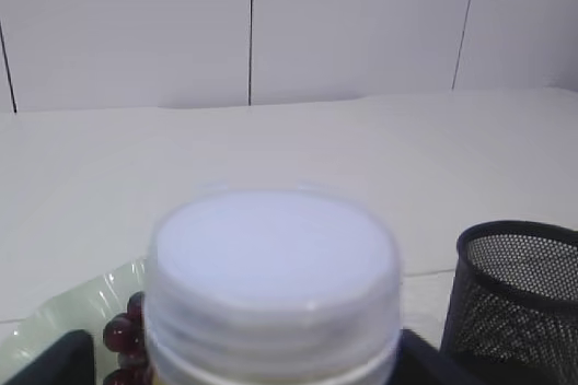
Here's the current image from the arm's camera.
To face the bottle located at (273, 304) head-on, the hand should translate zero centimetres right and four centimetres up.
In this image, the depth of the bottle located at (273, 304) is roughly seven centimetres.
